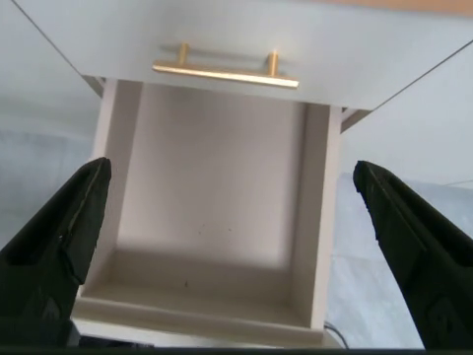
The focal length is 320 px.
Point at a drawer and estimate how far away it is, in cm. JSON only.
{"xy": [356, 50], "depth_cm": 28.7}
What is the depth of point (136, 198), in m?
0.578
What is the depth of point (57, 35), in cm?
31.9
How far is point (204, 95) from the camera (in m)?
0.583
